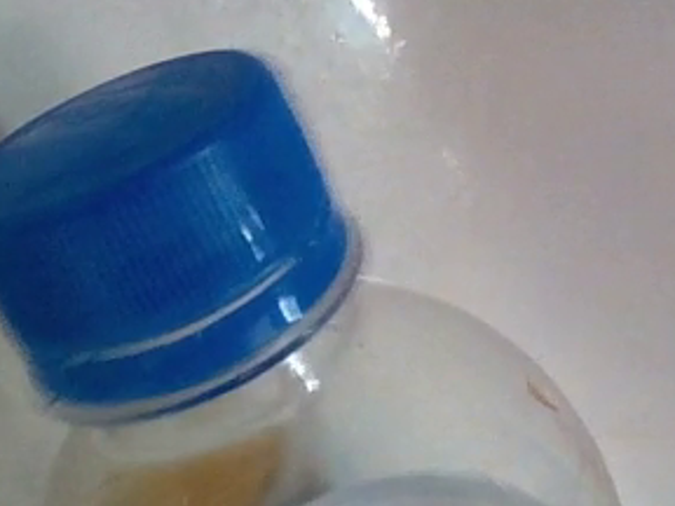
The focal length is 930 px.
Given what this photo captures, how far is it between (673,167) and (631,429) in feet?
0.17

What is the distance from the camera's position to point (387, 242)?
13.4cm

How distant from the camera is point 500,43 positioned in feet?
0.45

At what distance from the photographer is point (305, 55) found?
0.390 feet

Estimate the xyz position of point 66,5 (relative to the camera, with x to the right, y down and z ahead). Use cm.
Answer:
(-3.0, -2.7, 10.0)

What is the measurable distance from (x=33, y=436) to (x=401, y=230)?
5.8cm

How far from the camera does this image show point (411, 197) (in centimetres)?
13.4

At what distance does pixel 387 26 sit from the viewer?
0.409 feet

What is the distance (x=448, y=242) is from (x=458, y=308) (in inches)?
0.40

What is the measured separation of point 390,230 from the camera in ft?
0.44

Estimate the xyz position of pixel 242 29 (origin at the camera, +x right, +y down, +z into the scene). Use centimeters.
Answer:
(-1.2, -2.8, 11.3)

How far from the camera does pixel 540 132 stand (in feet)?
0.48

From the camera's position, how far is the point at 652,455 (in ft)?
0.61

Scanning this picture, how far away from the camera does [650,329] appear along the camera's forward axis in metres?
0.18

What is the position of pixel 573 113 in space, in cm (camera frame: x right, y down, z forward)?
(3.8, -2.2, 14.9)

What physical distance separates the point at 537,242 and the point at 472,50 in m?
0.04

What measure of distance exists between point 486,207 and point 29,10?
0.244 feet
